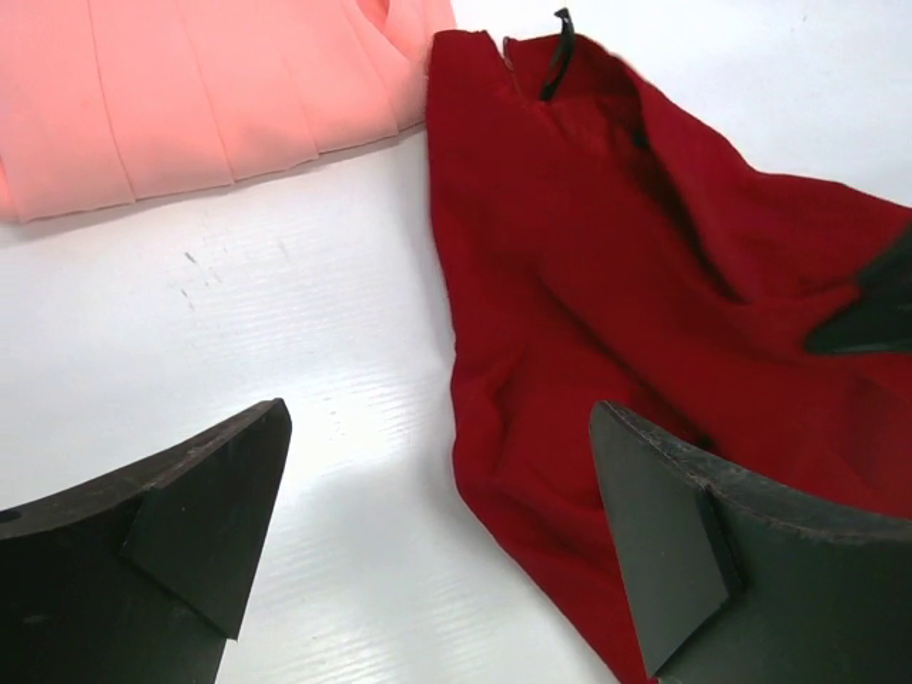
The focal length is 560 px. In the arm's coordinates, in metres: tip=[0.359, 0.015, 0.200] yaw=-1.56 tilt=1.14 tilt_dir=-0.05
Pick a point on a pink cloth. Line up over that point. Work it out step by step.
Pink cloth: at (137, 99)
Spot straight below the gripper: (412, 453)
Gap right in the image ≈ -0.150 m
Gap up in the image ≈ 0.180 m
Image right, in the arm's axes = (cos(yaw), sin(yaw)) = (cos(-1.56), sin(-1.56)) = (0.011, -1.000)
Image up, in the arm's axes = (-sin(yaw), cos(yaw)) = (1.000, 0.011)
Move = gap right × image right + gap up × image up = -0.150 × (0.011, -1.000) + 0.180 × (1.000, 0.011) = (0.178, 0.152) m
New position = tip + move = (0.359, 0.015) + (0.178, 0.152) = (0.537, 0.167) m
Distance to move = √(0.178² + 0.152²) = 0.234 m
Lined up before moving (within 0.02 m)? 0.234 ≥ 0.02, so no
